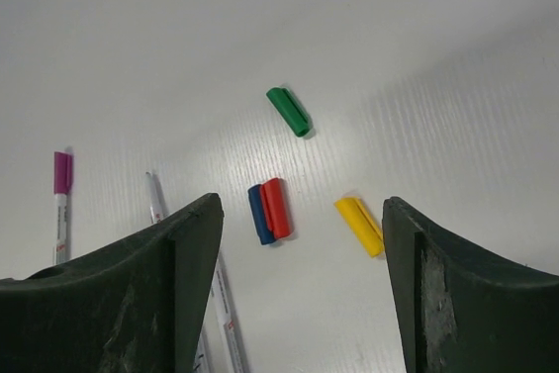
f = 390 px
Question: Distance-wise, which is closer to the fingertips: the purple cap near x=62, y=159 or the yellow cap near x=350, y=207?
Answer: The yellow cap.

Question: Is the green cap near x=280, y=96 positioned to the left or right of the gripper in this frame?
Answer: Left.

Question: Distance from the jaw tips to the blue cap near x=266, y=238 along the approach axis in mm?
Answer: 44 mm.

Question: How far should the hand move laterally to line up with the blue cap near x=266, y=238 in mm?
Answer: 32 mm to the left.

